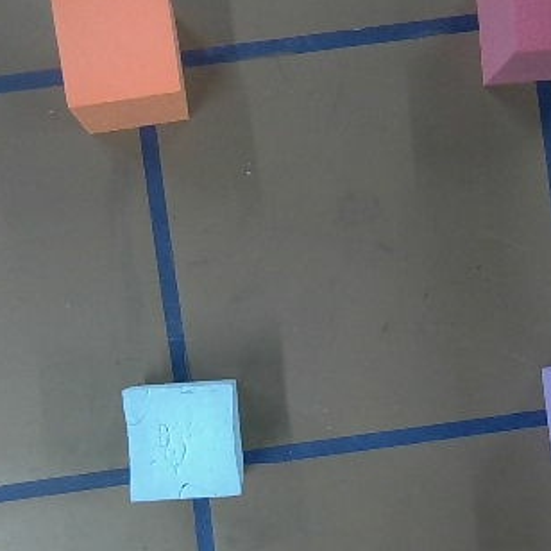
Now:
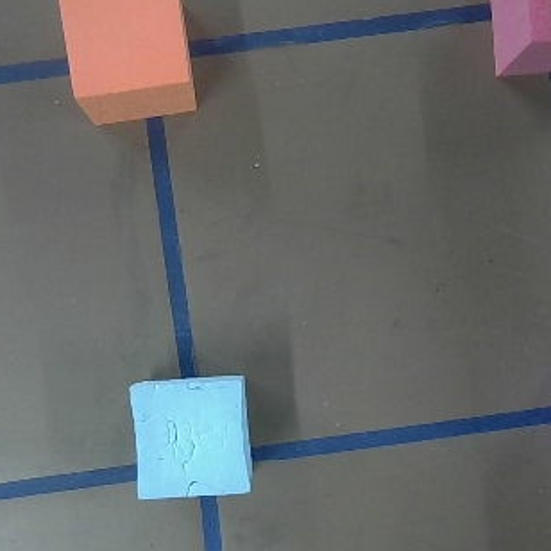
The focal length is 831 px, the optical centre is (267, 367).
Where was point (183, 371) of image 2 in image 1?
[175, 375]
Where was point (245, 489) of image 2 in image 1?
[237, 491]
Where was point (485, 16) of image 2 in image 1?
[472, 27]
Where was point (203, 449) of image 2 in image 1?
[194, 453]
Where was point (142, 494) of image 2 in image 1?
[134, 497]
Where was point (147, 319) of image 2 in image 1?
[140, 324]
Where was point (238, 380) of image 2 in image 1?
[230, 384]
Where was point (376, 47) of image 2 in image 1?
[365, 57]
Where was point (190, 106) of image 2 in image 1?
[183, 115]
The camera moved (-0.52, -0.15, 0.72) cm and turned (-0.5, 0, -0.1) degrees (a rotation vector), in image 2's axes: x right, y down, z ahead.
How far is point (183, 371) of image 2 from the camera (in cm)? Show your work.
Match in image 1: (175, 375)
Lens distortion: small
With the camera's turn undone = (175, 375) rotated by (0.5, 0, 0.1) degrees = (175, 368)
Parallax in x = 175 - 183 = -8 px, too small to triangulate
Estimated depth ≈ 48.7 cm
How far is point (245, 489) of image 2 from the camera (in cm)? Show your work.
Match in image 1: (237, 491)
Lens distortion: small
With the camera's turn undone = (237, 491) rotated by (0.5, 0, 0.1) degrees = (237, 484)
Parallax in x = 237 - 245 = -8 px, too small to triangulate
Estimated depth ≈ 43.0 cm
